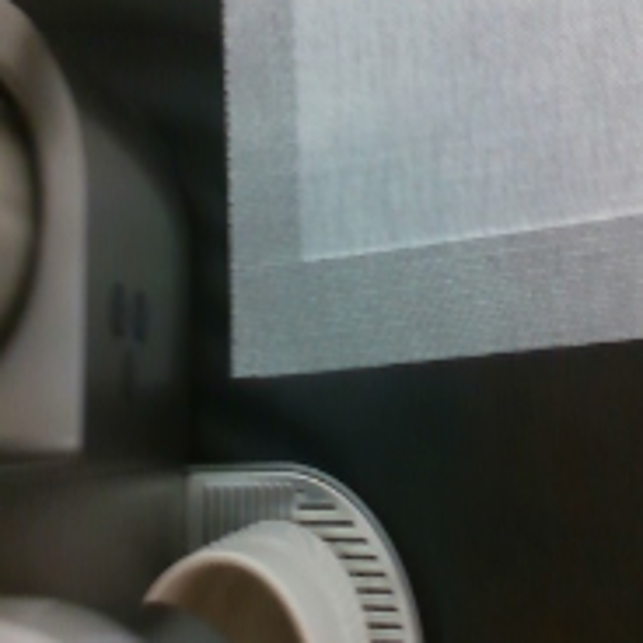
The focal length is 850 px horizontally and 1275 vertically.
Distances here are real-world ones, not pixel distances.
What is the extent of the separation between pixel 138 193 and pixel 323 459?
13.7 centimetres

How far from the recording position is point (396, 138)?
47.0 centimetres

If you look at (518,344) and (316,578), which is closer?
(316,578)

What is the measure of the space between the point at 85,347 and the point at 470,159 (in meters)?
0.215

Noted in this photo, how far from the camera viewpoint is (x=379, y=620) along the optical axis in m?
0.431

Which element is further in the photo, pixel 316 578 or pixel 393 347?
pixel 393 347

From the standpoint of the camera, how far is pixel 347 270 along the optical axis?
0.471 meters

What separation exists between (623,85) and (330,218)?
0.159m

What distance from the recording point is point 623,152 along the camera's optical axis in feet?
1.451

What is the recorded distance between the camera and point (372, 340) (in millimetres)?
465

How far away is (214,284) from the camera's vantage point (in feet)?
1.593

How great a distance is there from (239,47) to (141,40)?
5.9cm

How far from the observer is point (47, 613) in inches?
7.63

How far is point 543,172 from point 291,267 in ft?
0.457

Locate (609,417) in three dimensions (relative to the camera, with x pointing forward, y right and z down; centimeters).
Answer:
(43.5, 14.6, 3.2)

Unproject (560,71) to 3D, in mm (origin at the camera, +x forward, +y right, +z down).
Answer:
(452, 125, -87)

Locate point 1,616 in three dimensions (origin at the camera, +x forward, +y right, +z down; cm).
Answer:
(18.9, -7.0, 4.3)

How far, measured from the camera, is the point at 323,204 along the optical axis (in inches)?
18.78

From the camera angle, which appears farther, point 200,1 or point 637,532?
point 200,1

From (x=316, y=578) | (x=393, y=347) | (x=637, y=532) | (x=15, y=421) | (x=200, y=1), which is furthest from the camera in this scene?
(x=200, y=1)

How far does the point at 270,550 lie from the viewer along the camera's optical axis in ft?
1.269

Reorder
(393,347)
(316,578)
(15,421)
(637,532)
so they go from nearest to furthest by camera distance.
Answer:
(15,421)
(316,578)
(637,532)
(393,347)

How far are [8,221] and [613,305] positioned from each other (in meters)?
0.289
